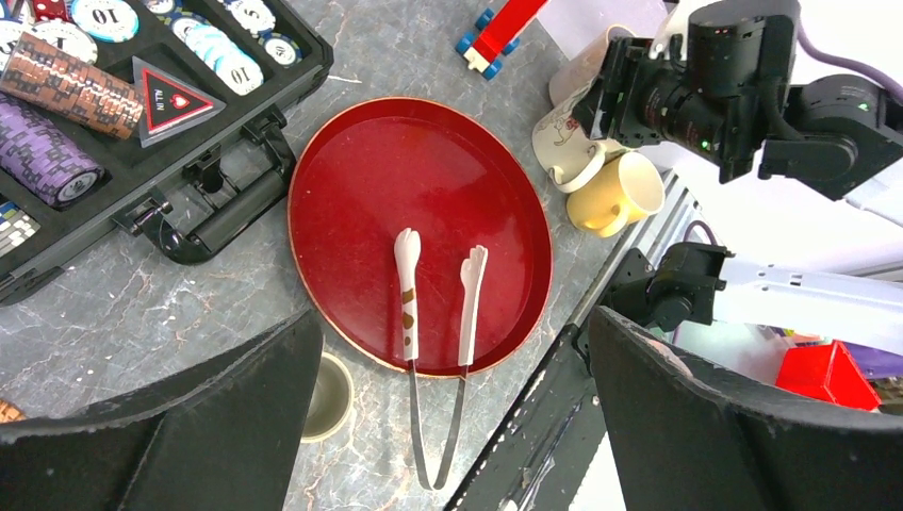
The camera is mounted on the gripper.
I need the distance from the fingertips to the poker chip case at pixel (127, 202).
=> 28.9 cm.
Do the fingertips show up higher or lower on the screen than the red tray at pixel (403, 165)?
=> Lower.
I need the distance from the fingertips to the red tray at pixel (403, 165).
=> 37.7 cm.
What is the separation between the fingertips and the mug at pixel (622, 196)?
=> 43.1 cm.
